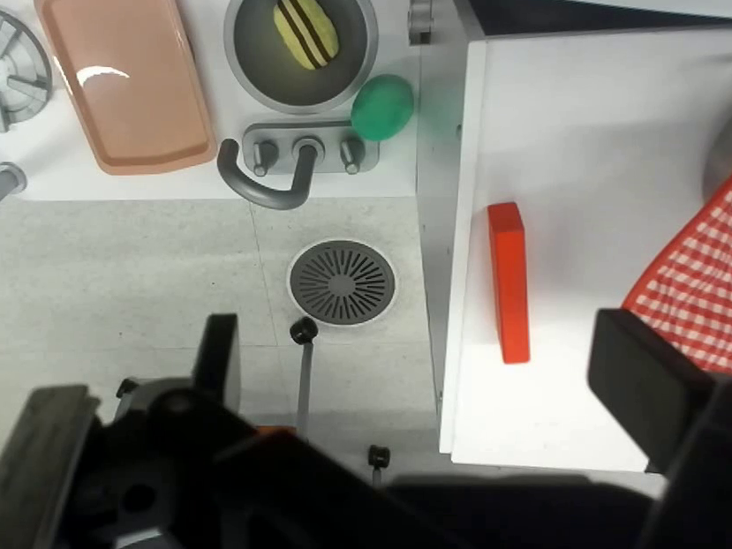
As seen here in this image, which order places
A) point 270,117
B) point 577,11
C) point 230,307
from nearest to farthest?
point 577,11, point 270,117, point 230,307

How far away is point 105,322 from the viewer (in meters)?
1.56

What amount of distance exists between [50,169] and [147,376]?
0.97 meters

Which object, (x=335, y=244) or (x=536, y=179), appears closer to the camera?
(x=536, y=179)

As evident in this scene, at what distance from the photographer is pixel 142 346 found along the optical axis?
159.6 centimetres

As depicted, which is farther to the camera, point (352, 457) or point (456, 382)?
point (352, 457)

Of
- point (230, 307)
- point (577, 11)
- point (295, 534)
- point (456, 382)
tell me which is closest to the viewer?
point (295, 534)

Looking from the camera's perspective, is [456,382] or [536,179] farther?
[456,382]

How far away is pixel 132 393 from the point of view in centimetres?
166.7

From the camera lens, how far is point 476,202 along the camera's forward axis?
1.185 feet

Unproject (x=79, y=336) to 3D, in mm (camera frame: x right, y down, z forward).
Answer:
(-734, 160, 1595)

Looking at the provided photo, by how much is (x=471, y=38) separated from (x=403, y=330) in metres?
1.18

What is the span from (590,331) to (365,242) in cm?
95.9

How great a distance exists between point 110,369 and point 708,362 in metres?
1.59

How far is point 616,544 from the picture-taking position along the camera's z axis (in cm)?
8.8

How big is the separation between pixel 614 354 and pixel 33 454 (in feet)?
0.41

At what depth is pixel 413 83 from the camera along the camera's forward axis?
0.69 meters

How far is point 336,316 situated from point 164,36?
843 millimetres

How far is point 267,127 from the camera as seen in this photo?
0.73 m

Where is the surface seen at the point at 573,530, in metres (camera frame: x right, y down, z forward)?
(0.027, 0.034, 0.090)

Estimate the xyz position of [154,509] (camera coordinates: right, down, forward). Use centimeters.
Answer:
(-3.8, 4.2, 11.2)

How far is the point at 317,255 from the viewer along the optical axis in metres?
1.34

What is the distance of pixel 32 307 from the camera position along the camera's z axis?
154.7 cm
